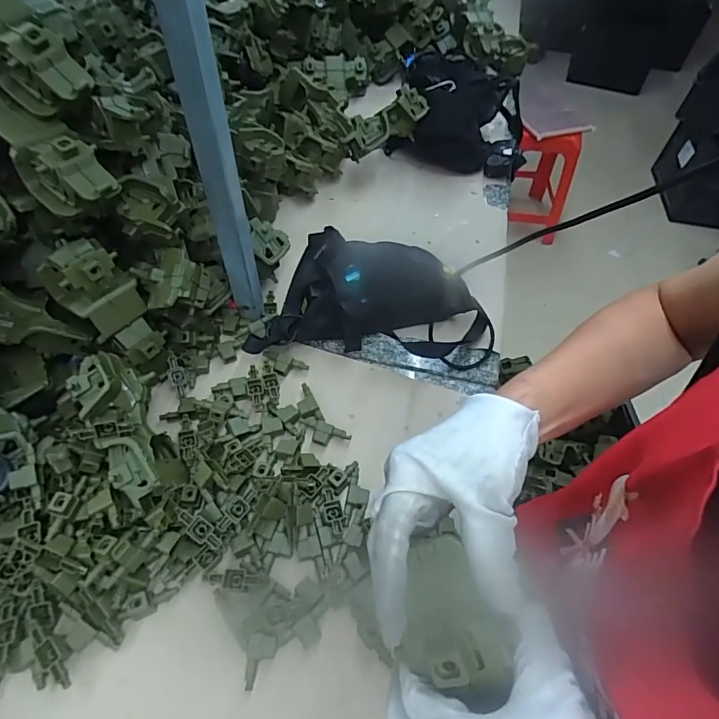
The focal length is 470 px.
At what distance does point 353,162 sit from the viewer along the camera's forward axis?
89.7 cm

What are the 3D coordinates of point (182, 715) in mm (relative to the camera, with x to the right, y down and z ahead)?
(-159, 321, 421)

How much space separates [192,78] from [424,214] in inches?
20.18

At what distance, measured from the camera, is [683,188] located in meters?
1.883

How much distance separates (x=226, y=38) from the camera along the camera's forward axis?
2.825 ft

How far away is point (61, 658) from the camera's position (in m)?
0.424

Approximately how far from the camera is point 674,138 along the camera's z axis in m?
2.000

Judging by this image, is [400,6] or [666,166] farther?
[666,166]

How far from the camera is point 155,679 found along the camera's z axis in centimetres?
43.2

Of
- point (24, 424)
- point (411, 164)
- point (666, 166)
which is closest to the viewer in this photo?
point (24, 424)

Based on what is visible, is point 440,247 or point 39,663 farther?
point 440,247

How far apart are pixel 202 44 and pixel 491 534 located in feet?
1.476

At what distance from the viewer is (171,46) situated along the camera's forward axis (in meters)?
0.401

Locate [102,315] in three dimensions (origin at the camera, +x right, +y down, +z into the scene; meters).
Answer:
(-0.296, -0.050, 0.537)

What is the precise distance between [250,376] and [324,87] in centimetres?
66.4

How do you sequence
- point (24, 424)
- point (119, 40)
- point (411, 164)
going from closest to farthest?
1. point (24, 424)
2. point (119, 40)
3. point (411, 164)

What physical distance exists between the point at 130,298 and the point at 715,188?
2.190m

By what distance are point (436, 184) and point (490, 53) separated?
1.382 ft

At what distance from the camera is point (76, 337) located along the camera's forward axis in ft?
1.785

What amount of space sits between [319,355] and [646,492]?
1.594 feet

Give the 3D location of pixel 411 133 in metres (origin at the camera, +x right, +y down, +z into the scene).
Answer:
(0.100, -0.438, 0.903)

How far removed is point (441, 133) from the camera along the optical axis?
3.019 ft

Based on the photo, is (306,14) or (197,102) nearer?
(197,102)
